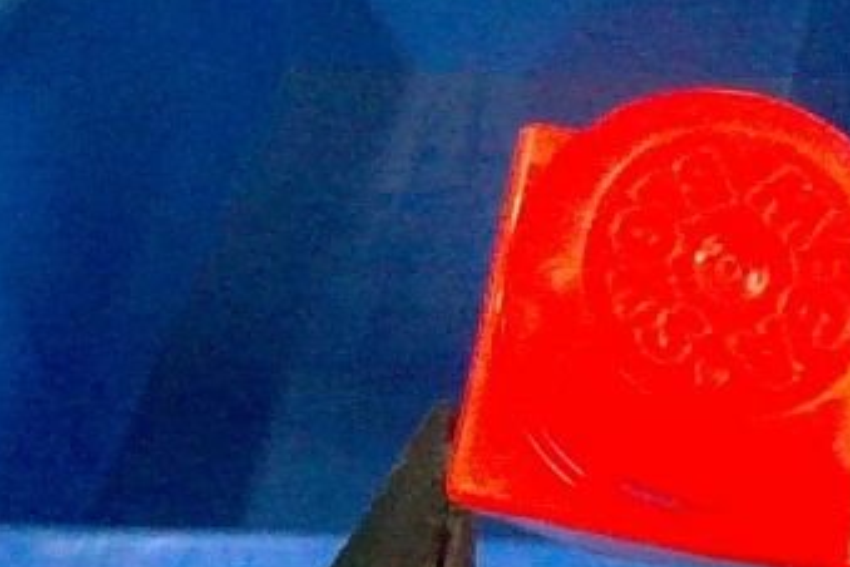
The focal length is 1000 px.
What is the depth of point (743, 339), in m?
0.07
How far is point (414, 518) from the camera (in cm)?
7.6
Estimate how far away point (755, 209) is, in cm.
7.1
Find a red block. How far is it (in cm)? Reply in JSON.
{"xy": [700, 329], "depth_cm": 6.8}
